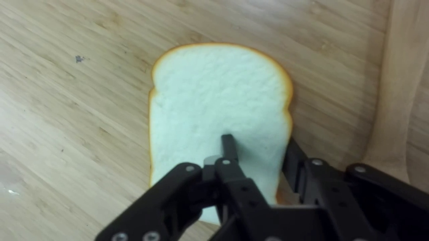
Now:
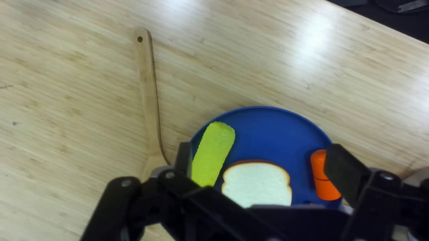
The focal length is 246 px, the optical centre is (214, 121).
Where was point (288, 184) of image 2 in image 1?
out of view
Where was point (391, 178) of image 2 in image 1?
on the gripper
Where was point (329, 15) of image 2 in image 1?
out of view
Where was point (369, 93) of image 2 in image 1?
out of view
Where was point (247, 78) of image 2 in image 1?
out of view
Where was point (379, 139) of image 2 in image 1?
out of view
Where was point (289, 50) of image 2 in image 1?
out of view
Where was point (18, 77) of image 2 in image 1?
out of view
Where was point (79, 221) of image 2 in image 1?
out of view
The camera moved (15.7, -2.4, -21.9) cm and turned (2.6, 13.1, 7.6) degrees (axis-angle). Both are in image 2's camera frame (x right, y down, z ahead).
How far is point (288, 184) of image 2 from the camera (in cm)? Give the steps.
Match in image 1: out of view, so can't triangulate
Depth by eye ≈ 37.4 cm
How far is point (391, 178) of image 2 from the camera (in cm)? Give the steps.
Match in image 1: it moves with the camera, so can't triangulate
Depth by eye ≈ 11.4 cm
